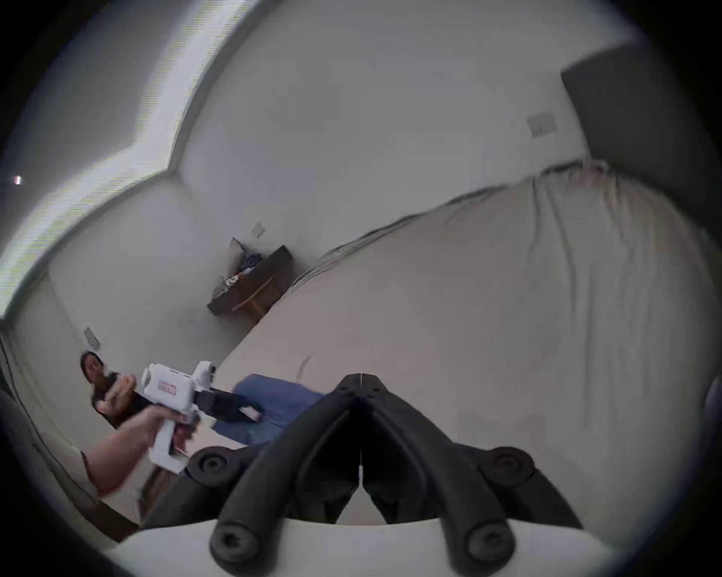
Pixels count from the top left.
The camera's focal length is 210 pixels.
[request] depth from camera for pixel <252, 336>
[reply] roughly 1.02 m
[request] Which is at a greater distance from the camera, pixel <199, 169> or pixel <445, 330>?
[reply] pixel <199, 169>
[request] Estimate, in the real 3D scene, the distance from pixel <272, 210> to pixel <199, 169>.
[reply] roughly 1.07 m
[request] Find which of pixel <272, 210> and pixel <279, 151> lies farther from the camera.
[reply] pixel <272, 210>
